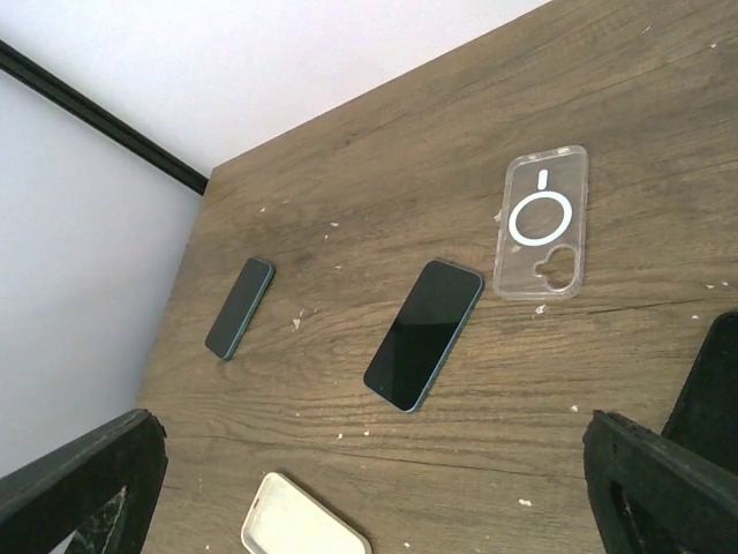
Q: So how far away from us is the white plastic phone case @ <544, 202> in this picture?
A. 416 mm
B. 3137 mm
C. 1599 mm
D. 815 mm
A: A
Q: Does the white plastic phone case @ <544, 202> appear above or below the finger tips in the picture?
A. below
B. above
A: B
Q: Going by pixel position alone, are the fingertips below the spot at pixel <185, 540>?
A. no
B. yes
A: A
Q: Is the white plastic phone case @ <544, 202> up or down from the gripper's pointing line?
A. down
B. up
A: A
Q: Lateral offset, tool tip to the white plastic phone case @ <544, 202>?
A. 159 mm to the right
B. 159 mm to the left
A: A
